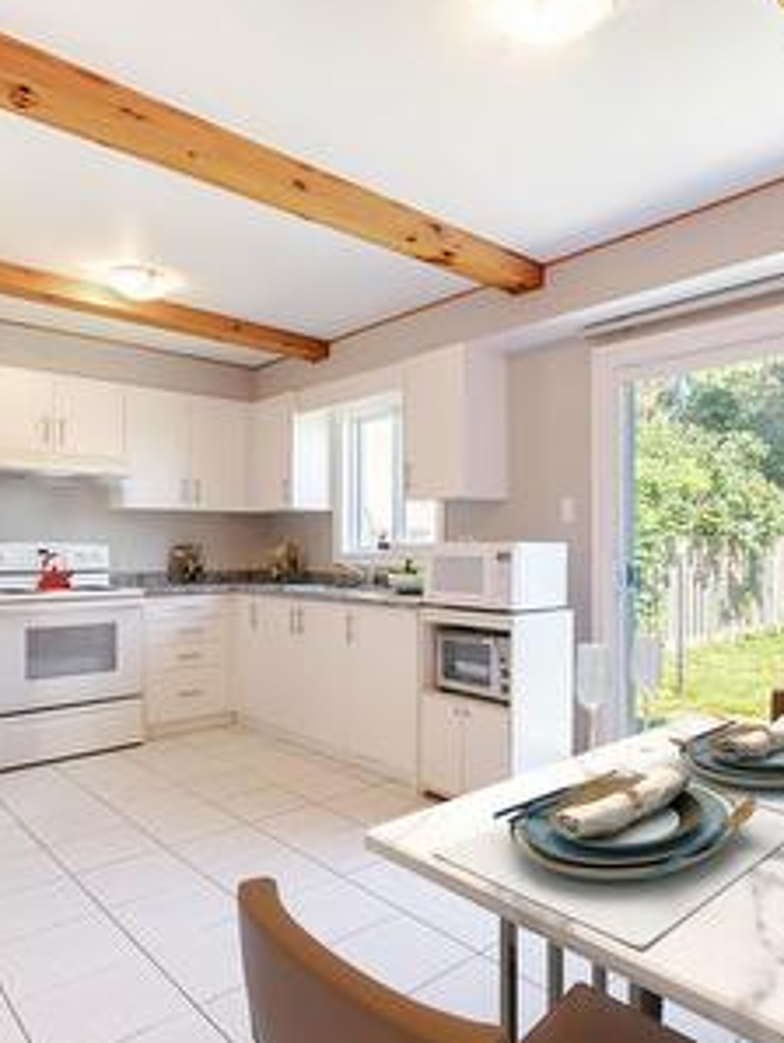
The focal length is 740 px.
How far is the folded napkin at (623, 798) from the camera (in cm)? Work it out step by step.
Endpoints: (562, 832), (689, 776)
Real size ≈ 19.4 cm
Apparent size = √((689 − 562)² + (832 − 776)²) = 139 px
Depth = focal length × real size ÷ apparent size = 740 × 19.4 ÷ 139 = 103.3 cm
